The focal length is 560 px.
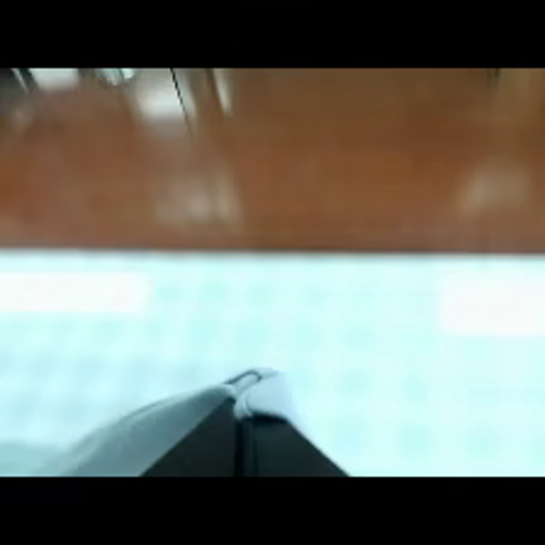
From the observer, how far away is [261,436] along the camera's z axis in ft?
0.52

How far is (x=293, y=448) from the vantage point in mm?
150
